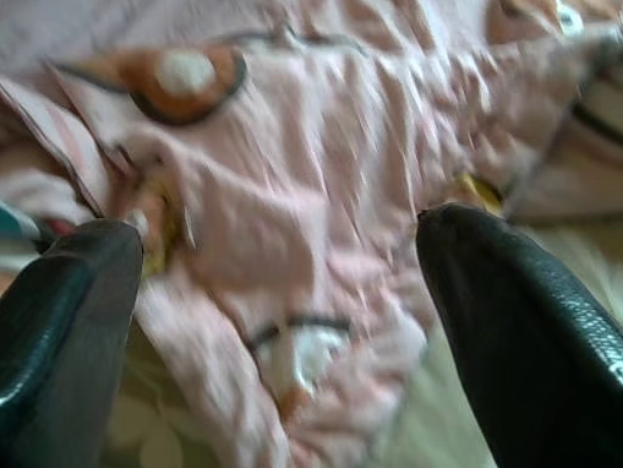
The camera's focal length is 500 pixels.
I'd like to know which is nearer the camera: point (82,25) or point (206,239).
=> point (206,239)
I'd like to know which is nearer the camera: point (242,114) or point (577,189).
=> point (242,114)
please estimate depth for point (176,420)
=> 30.0 cm
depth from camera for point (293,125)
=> 34.1 cm
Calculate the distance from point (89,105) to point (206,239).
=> 13.9 cm
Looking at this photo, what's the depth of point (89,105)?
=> 33.5 cm
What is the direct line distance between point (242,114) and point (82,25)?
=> 22.1 cm
